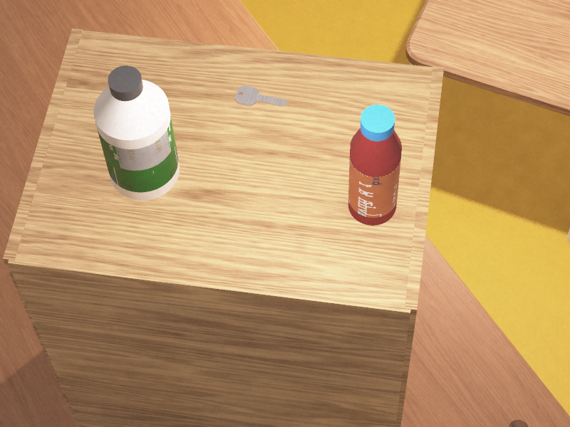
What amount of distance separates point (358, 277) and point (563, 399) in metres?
1.460

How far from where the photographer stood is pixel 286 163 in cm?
127.4

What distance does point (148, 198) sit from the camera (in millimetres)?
1254

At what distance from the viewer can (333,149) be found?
1.281m

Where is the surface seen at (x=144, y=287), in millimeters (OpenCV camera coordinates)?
(-134, 71, 1225)

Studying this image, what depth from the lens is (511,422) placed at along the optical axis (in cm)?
167.0

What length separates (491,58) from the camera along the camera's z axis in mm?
2411

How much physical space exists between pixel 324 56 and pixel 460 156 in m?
1.548

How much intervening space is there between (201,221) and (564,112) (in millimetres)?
1284

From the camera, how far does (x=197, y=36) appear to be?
81.47 inches

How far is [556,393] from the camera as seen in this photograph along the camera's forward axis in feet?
8.383

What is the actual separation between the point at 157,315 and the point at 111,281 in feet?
0.240

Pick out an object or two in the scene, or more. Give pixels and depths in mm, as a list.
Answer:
- bottle (137, 135): 1165 mm

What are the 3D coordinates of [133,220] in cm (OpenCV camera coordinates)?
(-14.6, 0.7, 124.4)

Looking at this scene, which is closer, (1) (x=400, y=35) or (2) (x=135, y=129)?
(2) (x=135, y=129)

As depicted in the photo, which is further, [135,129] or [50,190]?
[50,190]

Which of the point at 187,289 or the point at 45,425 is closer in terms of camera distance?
the point at 187,289

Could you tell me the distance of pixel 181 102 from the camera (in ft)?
4.313
